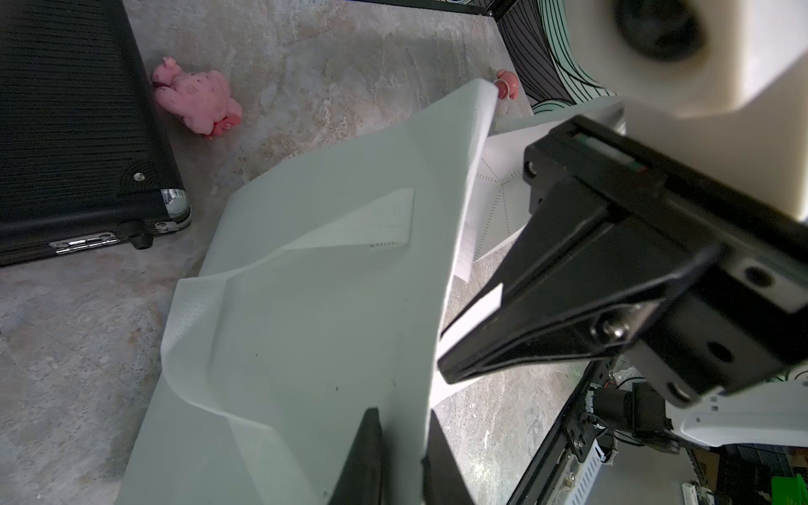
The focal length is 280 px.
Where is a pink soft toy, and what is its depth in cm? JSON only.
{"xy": [196, 97], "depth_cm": 25.4}
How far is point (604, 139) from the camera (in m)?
0.12
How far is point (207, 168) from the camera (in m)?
0.28
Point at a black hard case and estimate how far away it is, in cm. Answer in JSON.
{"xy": [78, 131], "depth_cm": 19.3}
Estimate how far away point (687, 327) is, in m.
0.10
